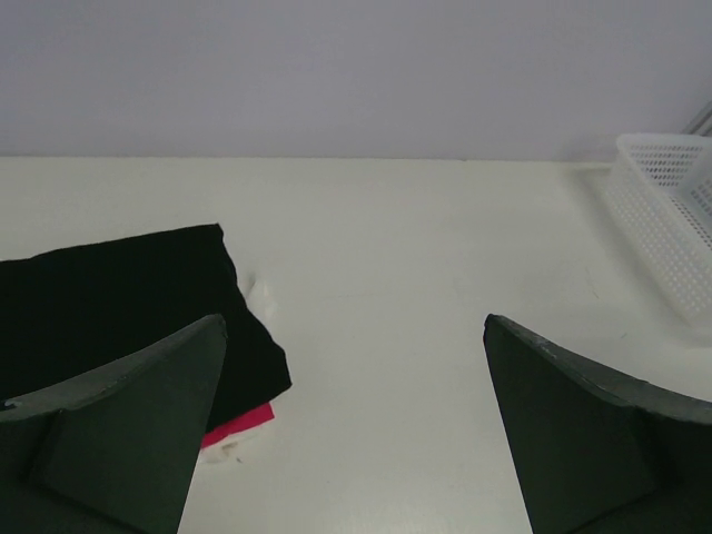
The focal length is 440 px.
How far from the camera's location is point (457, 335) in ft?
1.78

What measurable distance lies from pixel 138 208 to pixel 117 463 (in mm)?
545

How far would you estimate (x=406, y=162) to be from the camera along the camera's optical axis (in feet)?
2.33

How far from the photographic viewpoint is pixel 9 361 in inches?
14.01

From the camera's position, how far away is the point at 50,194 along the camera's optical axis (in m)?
0.55

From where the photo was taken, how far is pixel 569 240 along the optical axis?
68.1cm

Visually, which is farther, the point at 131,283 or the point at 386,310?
the point at 386,310

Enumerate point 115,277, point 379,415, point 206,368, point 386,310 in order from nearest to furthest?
point 206,368 < point 115,277 < point 379,415 < point 386,310

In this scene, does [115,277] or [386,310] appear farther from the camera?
[386,310]

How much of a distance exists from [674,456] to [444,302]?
514 mm

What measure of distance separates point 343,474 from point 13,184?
1.755ft

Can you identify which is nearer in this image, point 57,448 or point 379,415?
point 57,448

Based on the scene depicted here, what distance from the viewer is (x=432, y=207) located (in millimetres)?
665

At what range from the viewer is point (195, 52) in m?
0.51

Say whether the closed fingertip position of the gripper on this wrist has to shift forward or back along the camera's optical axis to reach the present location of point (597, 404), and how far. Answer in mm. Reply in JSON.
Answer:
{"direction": "back", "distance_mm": 71}

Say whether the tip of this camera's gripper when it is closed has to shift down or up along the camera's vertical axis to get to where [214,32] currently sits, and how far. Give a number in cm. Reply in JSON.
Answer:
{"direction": "up", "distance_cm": 29.5}

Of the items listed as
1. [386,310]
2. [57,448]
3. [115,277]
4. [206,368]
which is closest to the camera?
[57,448]

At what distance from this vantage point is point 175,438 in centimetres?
10.9

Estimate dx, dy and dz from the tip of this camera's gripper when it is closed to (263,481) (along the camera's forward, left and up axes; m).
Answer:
(0.261, 0.089, -0.179)

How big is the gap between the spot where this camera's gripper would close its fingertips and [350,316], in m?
0.38

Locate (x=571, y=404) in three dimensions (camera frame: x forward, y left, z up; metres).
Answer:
(0.089, -0.043, -0.027)

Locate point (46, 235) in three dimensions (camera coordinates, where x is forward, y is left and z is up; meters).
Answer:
(0.512, 0.371, 0.046)

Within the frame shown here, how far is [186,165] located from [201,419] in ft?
1.85

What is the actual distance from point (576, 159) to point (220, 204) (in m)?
0.65

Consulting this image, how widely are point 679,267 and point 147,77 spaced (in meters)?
0.76

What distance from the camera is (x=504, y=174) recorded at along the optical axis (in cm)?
74.6

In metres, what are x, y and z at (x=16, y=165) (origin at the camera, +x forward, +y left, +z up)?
(0.560, 0.445, 0.141)
